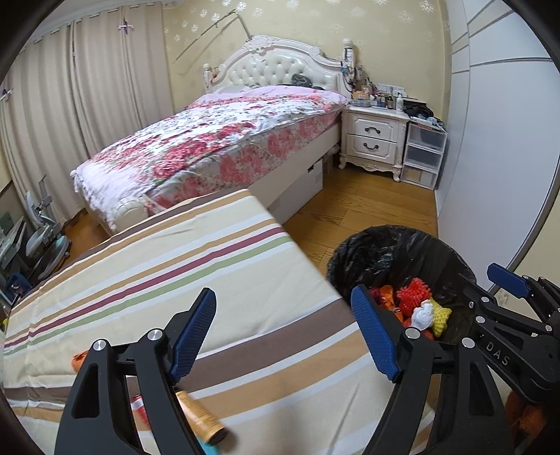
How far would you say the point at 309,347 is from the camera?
0.550 feet

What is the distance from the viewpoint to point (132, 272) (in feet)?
0.810

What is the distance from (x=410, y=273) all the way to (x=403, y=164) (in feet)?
4.802

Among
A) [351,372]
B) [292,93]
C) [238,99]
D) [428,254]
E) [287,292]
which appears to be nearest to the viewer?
[351,372]

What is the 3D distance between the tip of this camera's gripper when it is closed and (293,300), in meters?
0.080

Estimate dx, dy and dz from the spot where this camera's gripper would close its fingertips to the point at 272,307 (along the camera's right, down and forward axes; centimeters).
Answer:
(-1.0, 3.5, 7.0)

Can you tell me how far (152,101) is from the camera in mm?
2085

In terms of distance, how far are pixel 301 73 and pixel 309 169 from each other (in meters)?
1.177

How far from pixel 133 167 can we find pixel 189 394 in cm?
69.0

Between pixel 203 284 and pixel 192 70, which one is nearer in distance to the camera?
pixel 203 284

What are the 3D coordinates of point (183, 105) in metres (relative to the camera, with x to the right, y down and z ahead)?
(-1.482, -1.947, 2.532)

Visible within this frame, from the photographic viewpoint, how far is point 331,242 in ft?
3.739

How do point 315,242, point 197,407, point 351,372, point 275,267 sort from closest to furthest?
point 197,407 < point 351,372 < point 275,267 < point 315,242

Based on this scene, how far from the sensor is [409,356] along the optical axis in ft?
0.189

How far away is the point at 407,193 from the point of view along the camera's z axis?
56.56 inches

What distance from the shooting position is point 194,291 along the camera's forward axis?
0.220 metres

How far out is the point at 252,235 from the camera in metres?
0.278

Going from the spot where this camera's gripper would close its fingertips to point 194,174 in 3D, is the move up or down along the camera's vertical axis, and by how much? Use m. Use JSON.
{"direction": "up", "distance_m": 0.216}

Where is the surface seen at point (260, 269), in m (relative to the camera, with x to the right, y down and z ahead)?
(-0.025, 0.038, 0.236)

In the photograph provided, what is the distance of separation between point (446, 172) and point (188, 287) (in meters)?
1.678

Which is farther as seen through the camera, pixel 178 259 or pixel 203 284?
pixel 178 259

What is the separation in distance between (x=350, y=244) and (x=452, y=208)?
0.984m

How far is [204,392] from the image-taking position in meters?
0.140

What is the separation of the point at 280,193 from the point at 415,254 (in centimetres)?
81.3

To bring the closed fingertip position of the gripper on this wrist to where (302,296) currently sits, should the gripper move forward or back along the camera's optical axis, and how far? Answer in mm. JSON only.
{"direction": "forward", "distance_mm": 76}

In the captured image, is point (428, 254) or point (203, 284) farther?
point (428, 254)

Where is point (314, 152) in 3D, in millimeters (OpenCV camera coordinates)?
(197, -522, 1280)
